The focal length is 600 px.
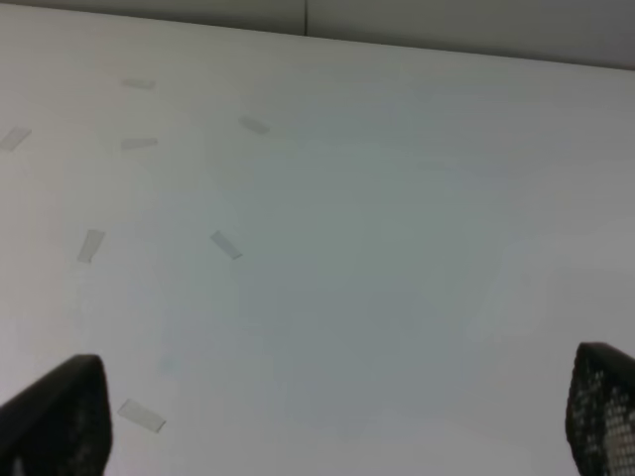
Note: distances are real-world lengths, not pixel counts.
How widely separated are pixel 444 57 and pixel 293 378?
1.385 feet

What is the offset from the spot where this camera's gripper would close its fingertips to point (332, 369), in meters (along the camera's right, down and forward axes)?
(0.007, 0.054, 0.275)

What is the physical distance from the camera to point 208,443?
0.35m

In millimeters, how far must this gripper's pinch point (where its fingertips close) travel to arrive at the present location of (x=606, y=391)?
49

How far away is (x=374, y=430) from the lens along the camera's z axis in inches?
14.52

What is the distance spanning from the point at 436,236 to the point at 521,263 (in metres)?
0.07

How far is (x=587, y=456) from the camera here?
113mm

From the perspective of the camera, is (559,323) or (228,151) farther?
(228,151)

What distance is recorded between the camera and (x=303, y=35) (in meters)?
0.69

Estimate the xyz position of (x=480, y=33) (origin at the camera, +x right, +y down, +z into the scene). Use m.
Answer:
(0.182, -0.230, 0.666)

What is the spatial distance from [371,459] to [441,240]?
7.40 inches

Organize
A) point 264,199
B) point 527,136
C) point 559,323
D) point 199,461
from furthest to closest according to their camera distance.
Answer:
point 527,136
point 264,199
point 559,323
point 199,461

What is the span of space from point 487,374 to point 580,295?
10.6cm

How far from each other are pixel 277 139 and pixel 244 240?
5.04 inches

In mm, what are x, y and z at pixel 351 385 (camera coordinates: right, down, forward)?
(23, 93, 388)

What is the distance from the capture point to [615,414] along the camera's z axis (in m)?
0.10

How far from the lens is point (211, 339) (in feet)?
1.33

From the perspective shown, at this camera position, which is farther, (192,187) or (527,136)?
(527,136)

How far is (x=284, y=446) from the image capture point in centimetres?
36.0

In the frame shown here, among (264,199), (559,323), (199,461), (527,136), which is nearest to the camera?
(199,461)

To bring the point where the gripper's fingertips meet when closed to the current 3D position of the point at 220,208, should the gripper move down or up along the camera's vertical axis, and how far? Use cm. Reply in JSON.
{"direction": "up", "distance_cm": 5.7}

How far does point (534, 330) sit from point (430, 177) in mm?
166

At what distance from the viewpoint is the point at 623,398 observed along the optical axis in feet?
0.33

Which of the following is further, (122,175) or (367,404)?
(122,175)

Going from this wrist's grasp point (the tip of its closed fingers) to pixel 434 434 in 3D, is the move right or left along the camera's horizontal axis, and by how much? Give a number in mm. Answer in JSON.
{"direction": "right", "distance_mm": 68}

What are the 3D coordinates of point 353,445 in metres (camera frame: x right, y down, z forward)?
(0.023, 0.123, 0.362)

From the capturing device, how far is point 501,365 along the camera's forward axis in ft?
1.32
